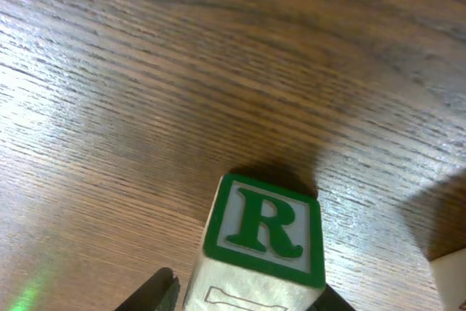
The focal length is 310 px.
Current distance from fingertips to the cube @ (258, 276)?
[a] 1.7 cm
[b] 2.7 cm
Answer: [b]
